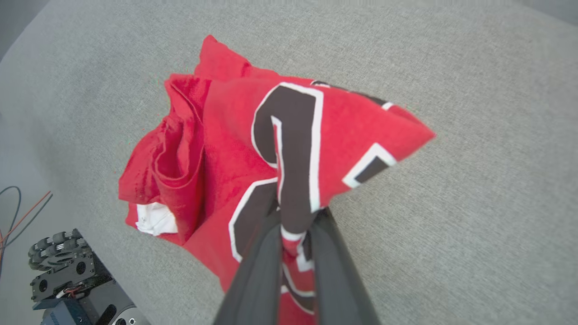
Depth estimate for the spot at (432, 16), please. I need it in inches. about 8.7 inches
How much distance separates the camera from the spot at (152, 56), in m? about 0.266 metres
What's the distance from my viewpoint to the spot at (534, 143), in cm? about 17.0 centimetres
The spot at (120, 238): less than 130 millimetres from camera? nope
